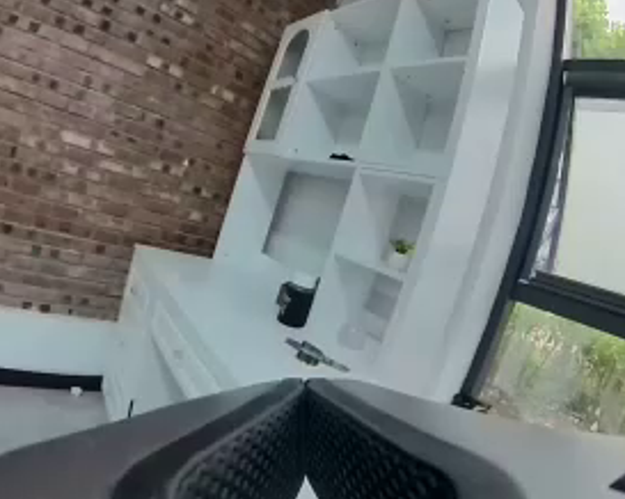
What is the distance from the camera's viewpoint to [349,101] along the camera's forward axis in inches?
51.63

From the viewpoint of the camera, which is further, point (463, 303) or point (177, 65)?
point (177, 65)

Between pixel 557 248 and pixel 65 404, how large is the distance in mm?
2021

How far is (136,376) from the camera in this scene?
100.6cm

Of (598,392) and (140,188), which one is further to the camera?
(140,188)

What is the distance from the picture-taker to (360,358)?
2.900 feet

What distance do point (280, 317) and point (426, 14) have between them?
3.536ft

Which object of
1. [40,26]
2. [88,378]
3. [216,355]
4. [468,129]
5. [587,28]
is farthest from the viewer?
[88,378]

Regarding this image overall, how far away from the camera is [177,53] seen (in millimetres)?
1247

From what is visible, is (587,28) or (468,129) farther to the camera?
(587,28)

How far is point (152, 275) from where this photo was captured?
105.5 centimetres

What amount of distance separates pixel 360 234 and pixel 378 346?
1.093 ft

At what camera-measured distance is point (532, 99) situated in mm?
971

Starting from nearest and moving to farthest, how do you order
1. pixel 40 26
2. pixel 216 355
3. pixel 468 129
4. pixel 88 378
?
pixel 216 355
pixel 468 129
pixel 40 26
pixel 88 378

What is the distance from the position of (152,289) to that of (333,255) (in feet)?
1.88

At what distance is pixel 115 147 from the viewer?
1219 mm

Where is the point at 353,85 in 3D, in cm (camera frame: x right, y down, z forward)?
(15.0, -57.5, 113.3)

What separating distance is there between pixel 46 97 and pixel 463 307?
159.2 cm

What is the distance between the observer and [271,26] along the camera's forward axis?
57.68 inches

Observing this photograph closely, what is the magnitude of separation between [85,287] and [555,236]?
1839 mm

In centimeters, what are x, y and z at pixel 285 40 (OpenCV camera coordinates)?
(-11.8, -93.9, 138.1)

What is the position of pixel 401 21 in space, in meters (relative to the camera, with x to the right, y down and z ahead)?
(0.282, -0.693, 0.915)

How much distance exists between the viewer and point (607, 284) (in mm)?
974
